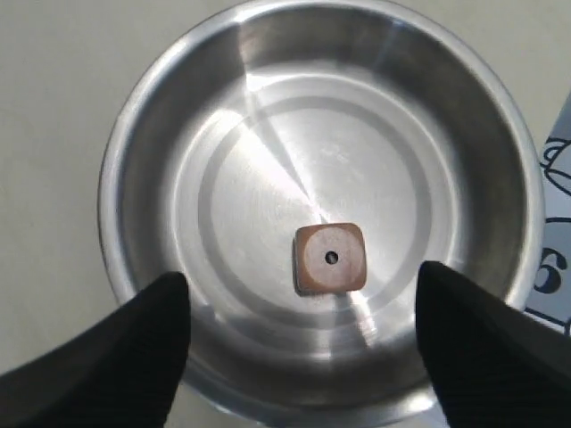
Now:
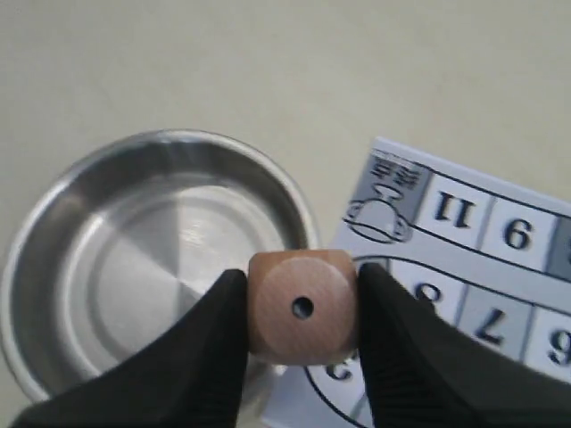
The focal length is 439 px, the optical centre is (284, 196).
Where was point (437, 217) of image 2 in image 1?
out of view
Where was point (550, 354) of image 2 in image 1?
out of view
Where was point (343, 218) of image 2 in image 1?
[536, 159]
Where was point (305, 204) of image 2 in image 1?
[525, 132]
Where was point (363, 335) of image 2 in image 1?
on the gripper
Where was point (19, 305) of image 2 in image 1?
[125, 204]
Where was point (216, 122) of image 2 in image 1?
[379, 2]
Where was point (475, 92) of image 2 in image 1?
out of view
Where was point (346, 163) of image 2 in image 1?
[550, 86]
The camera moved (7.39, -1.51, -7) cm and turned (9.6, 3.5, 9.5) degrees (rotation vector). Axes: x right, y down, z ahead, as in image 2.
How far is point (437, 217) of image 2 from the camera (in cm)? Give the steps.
Match in image 1: out of view, so can't triangulate
Depth ≈ 31.3 cm
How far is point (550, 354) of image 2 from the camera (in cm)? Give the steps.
Match in image 1: out of view, so can't triangulate
Depth ≈ 28.3 cm
